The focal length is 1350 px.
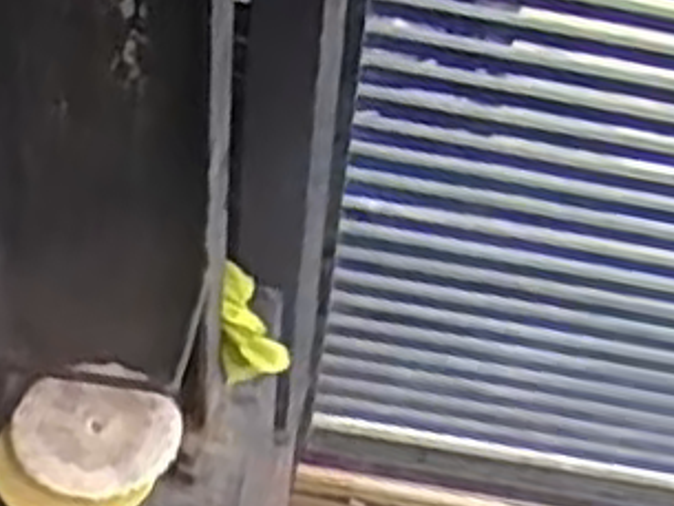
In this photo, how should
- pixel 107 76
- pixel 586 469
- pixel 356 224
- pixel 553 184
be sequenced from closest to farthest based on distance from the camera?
1. pixel 107 76
2. pixel 553 184
3. pixel 356 224
4. pixel 586 469

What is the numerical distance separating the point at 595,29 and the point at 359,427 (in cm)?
98.3

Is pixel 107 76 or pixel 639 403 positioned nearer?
pixel 107 76

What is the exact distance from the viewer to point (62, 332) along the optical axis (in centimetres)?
125.1

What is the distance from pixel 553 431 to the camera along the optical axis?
2.261 m

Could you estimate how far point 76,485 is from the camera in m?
1.270

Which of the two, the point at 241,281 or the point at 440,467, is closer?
the point at 241,281

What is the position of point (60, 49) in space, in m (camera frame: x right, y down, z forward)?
(-0.225, -0.166, 1.132)

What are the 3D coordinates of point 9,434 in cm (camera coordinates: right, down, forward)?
(-30.9, 17.2, 130.3)

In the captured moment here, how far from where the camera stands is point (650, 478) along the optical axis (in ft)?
7.403

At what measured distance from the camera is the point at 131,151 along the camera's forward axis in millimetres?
1186

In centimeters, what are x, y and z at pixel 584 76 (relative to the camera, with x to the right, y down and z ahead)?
(30.9, -22.1, 167.6)

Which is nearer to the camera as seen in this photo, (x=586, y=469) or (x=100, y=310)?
(x=100, y=310)

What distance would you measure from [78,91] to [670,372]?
1263 mm

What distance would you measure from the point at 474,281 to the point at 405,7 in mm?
458

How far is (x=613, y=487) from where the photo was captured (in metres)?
2.282

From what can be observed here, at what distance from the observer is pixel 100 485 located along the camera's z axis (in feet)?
4.155

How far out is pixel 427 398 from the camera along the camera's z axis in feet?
7.512

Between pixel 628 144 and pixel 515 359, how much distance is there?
0.518 m

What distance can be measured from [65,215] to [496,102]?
74.7 cm

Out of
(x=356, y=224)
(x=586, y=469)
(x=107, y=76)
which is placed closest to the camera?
(x=107, y=76)

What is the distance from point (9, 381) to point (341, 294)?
91.5 cm

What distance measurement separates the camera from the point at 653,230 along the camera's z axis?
6.164ft
